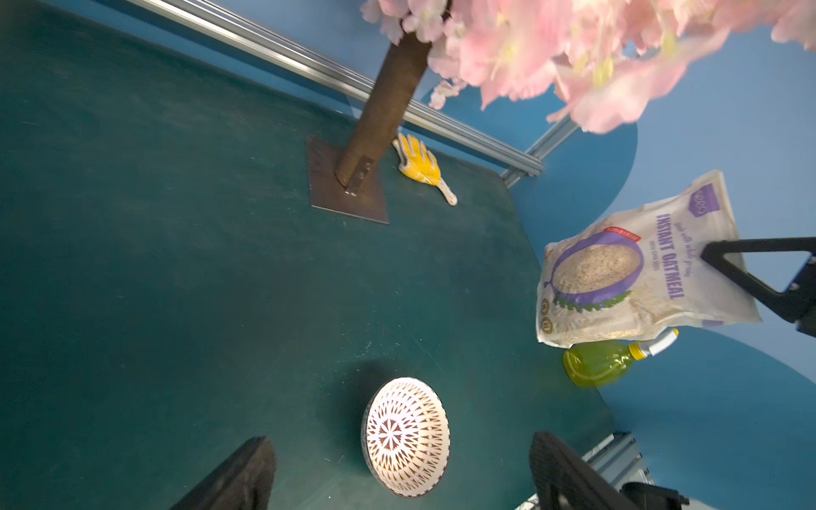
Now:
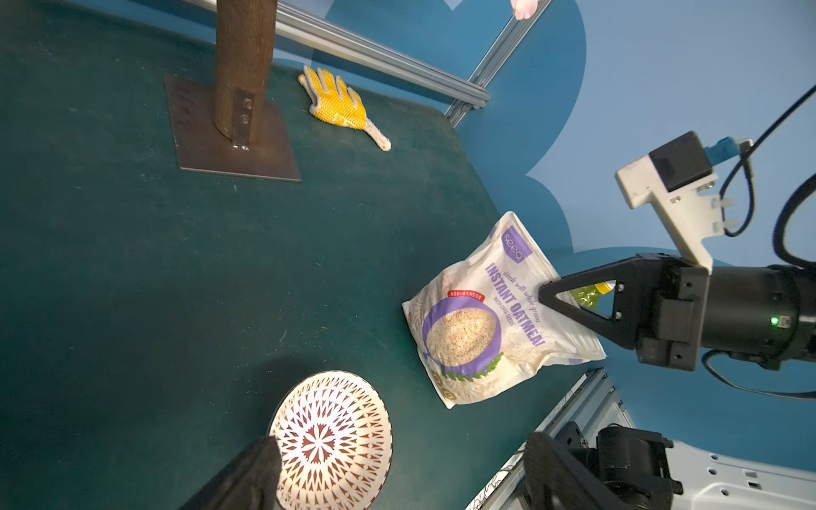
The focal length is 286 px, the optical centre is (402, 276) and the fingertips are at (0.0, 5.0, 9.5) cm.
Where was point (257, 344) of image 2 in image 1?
[351, 346]
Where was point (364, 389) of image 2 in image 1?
[430, 398]
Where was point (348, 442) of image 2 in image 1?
[411, 439]
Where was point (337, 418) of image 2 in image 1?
[404, 418]
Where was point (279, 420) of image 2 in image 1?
[370, 407]
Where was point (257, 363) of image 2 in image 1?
[350, 361]
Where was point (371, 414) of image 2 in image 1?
[432, 420]
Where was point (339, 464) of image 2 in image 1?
[404, 455]
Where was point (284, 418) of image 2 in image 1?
[371, 407]
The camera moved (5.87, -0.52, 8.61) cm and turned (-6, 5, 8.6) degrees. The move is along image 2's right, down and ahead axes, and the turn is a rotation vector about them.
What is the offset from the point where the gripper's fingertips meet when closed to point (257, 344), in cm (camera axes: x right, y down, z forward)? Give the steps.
Same point in image 1: (351, 346)
Lens distortion: small
With the camera's turn undone = (351, 346) rotated by (6, -5, -8.6) degrees = (335, 325)
Disparity in x = 335 - 257 = 78 px
Pixels from centre = 335 - 402 = -67 px
Depth = (focal length * move right - pixels from centre * move ahead) / disparity = (286 * 5.87 - (-67) * 8.61) / 78 = (1678.82 - (-576.87)) / 78 = 2255.69 / 78 = 28.9 cm
Right of the camera ~ -14.6 cm
Down from the camera ~ 6.3 cm
Offset = (right, down, depth) - fingertips = (-14.6, 6.3, 28.9) - (0.0, 5.0, 9.5) = (-14.6, 1.3, 19.4) cm
If I closed now, would that point be between the fingertips? no
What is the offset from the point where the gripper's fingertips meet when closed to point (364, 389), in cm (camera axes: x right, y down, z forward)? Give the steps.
Same point in image 1: (430, 398)
Lens distortion: small
With the camera's turn undone = (430, 398) rotated by (6, -5, -8.6) degrees = (419, 360)
Disparity in x = 419 - 364 = 55 px
Pixels from centre = 419 - 402 = 17 px
Depth = (focal length * move right - pixels from centre * move ahead) / disparity = (286 * 5.87 - 17 * 8.61) / 55 = (1678.82 - 146.37) / 55 = 1532.45 / 55 = 27.9 cm
Right of the camera ~ -3.7 cm
Down from the camera ~ 10.2 cm
Offset = (right, down, depth) - fingertips = (-3.7, 10.2, 27.9) - (0.0, 5.0, 9.5) = (-3.7, 5.2, 18.4) cm
If I closed now, would that point be between the fingertips? no
